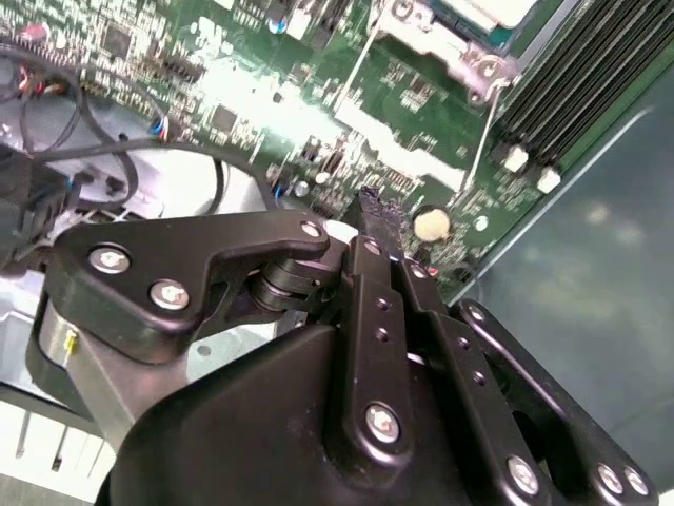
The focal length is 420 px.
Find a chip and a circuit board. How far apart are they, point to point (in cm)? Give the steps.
Chip: at (116, 41), depth: about 19.6 cm
Circuit board: at (242, 86), depth: about 20.3 cm
Gap in the image plane: about 6.2 cm
Depth gap = 20.3 - 19.6 = 0.7 cm
Distance = sqrt(gap in the image plane^2 + depth gap^2) = sqrt(6.2^2 + 0.7^2) = 6.2 cm
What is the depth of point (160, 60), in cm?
19.9
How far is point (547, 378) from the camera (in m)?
0.105
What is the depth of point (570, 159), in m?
0.207
